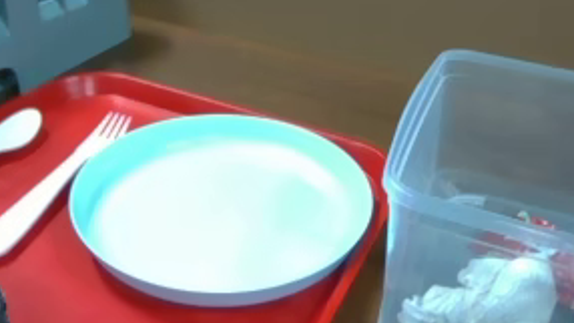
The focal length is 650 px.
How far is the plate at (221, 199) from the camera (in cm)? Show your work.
True size ≈ 17.8 cm
Edge pixels: (71, 210), (372, 210)
Apparent size = 372 - 71 = 301 px
Distance = focal length × true size / apparent size = 650 × 17.8 / 301 = 38.4 cm
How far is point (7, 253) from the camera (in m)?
0.359
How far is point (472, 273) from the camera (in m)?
0.293
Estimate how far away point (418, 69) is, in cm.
62.6
